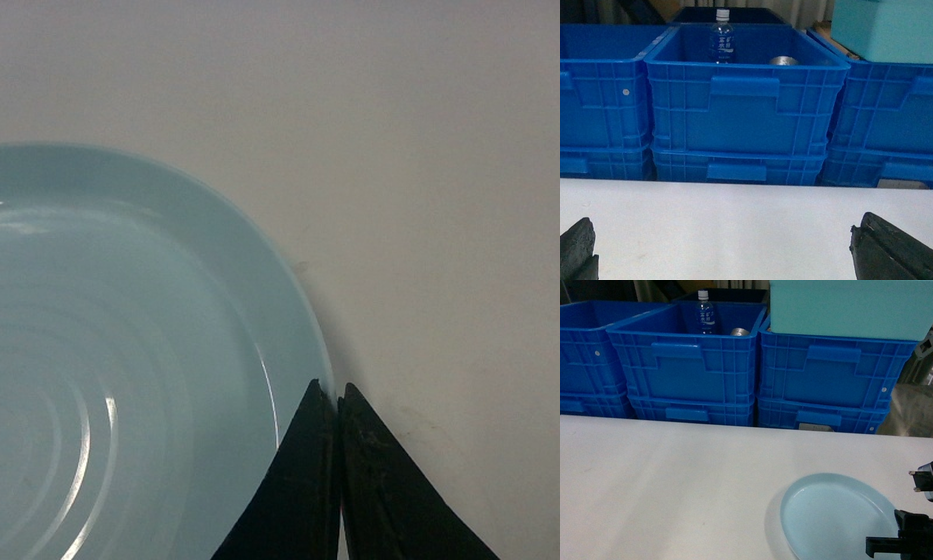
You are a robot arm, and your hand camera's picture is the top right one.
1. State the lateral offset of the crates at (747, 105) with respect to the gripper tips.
6.9 centimetres to the right, more or less.
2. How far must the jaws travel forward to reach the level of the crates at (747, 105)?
About 40.5 centimetres along the axis.
